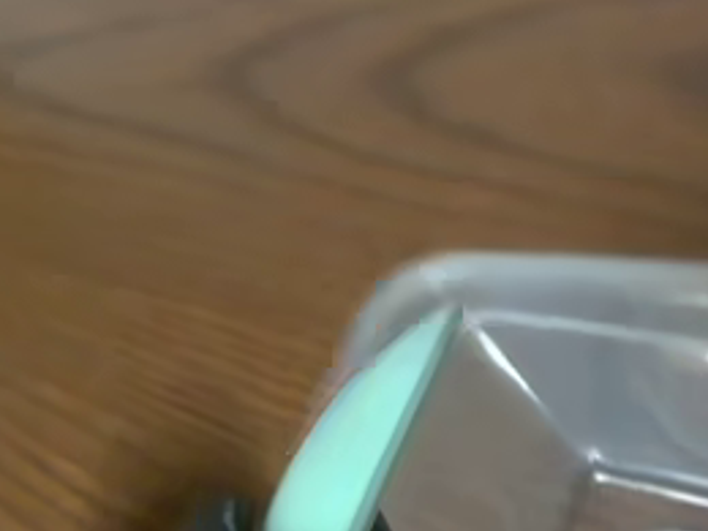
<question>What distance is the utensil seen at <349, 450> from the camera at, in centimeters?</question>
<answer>8.3</answer>
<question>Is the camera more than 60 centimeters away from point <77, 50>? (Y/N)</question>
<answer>N</answer>
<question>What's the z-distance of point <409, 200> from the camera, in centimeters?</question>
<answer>30.0</answer>
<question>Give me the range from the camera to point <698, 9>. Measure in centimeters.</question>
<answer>28.0</answer>
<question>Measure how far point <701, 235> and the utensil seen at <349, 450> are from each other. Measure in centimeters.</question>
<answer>19.0</answer>
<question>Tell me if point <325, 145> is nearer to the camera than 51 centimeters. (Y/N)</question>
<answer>Y</answer>
